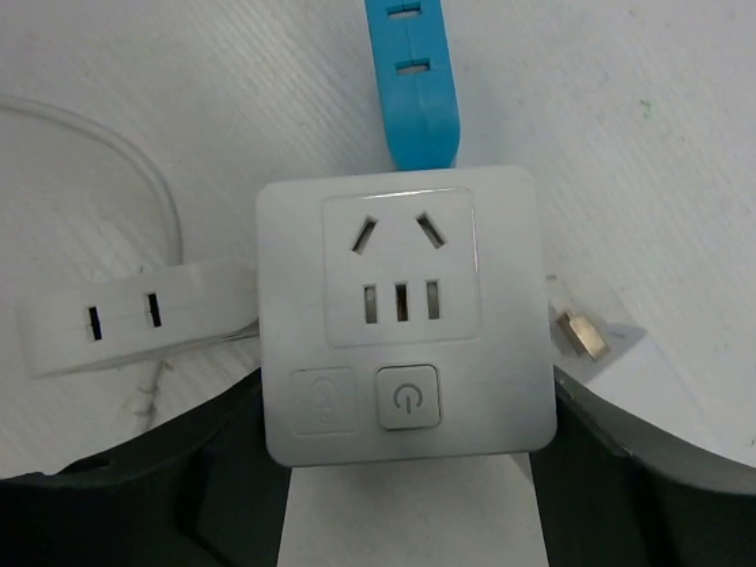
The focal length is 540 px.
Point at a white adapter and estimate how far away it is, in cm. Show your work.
Location: (135, 325)
Edges: (23, 342), (255, 292)
Apparent size = √((255 - 23)² + (342 - 292)²) = 237 px
True size ≈ 4.9 cm
Distance = focal length × true size / apparent size = 540 × 4.9 / 237 = 11.2 cm
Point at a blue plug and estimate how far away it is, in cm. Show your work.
Location: (411, 78)
Edges: (376, 73), (451, 61)
Apparent size = √((451 - 376)² + (73 - 61)²) = 76 px
True size ≈ 1.6 cm
Distance = focal length × true size / apparent size = 540 × 1.6 / 76 = 11.4 cm
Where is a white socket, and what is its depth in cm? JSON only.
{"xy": [404, 280], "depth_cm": 10.6}
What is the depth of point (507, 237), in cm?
10.7
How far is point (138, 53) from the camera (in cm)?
17.0
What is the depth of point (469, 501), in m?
0.190
